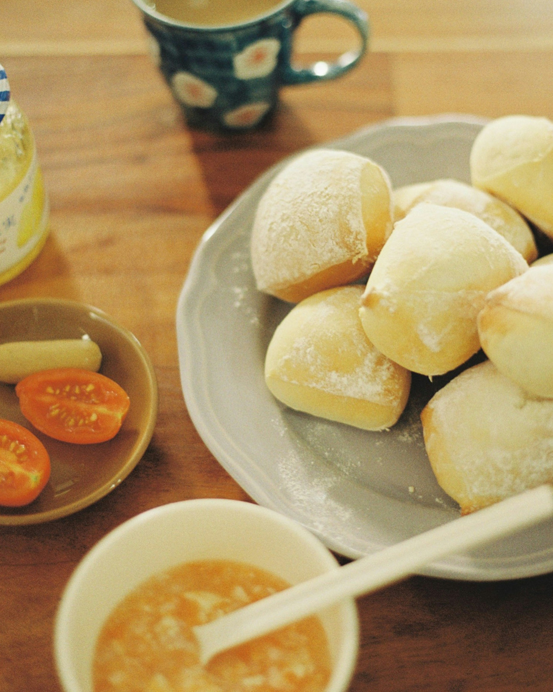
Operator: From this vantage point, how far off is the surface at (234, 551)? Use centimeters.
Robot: 30.6 cm.
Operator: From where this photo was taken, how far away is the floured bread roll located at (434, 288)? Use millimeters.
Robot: 338 mm.
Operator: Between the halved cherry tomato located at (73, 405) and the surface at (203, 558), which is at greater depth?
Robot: The halved cherry tomato located at (73, 405).
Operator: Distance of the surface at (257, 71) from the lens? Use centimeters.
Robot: 42.8 cm.
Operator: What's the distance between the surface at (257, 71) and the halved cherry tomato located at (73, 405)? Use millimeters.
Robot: 167 mm.
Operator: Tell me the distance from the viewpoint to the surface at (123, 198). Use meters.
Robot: 0.438 m.
